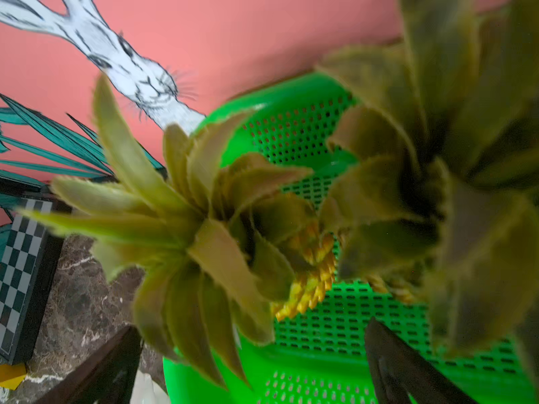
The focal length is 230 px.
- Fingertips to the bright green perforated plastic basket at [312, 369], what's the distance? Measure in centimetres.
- 17.0 cm
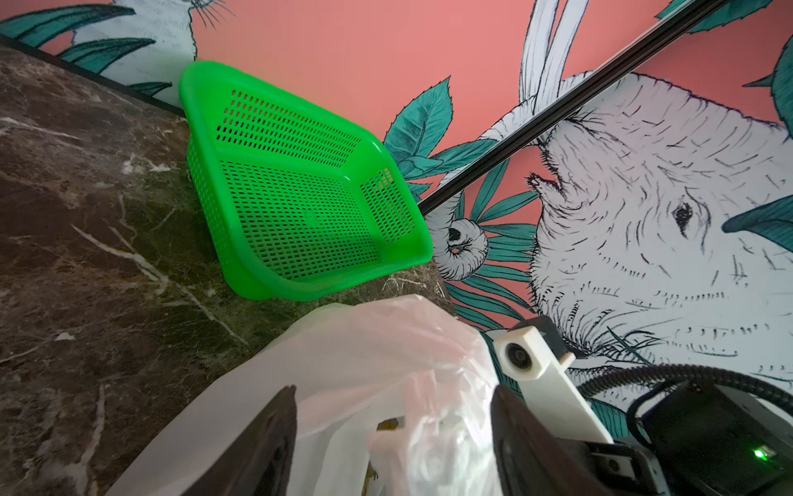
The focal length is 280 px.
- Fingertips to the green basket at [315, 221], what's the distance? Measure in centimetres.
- 38.1 cm
